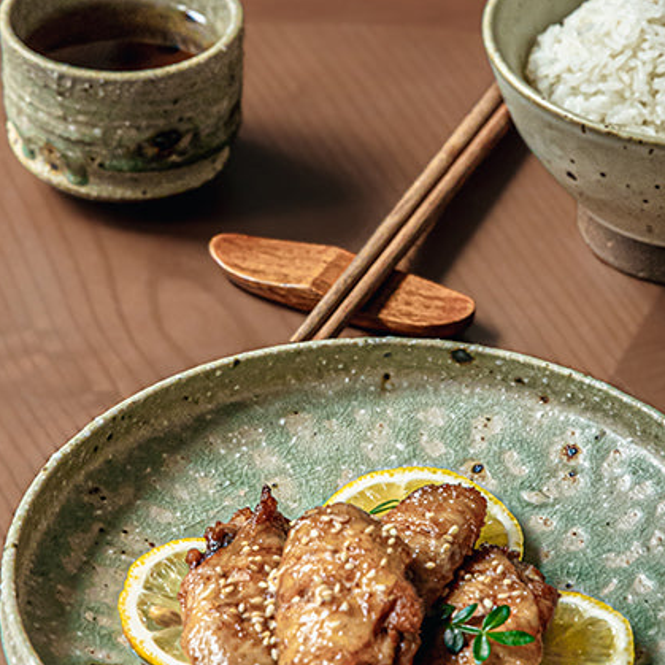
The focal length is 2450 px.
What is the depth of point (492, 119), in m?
0.865
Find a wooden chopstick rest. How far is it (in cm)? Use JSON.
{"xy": [322, 270], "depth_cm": 79.8}
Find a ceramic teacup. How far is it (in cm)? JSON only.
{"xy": [123, 75], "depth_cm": 79.2}
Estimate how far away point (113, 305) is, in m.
0.794
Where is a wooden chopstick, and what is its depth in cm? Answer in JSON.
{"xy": [408, 218], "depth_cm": 81.6}
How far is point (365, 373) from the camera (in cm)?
73.6
